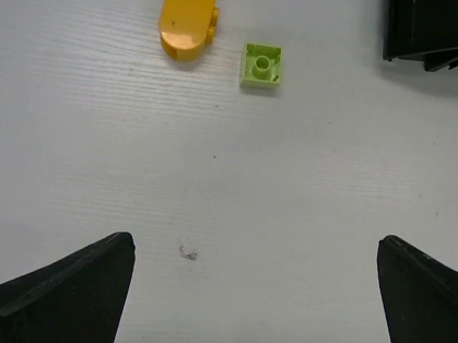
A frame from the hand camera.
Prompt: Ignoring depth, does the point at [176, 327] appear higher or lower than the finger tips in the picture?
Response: Lower.

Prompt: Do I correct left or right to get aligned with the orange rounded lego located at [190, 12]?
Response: Left.

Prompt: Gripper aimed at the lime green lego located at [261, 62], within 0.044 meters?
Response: No.

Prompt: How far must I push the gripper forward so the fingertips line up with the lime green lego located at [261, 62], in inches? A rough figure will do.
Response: 9 inches.

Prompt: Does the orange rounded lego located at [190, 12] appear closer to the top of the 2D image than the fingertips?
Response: Yes.

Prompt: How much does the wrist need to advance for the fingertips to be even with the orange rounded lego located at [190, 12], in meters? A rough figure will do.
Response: 0.24 meters.

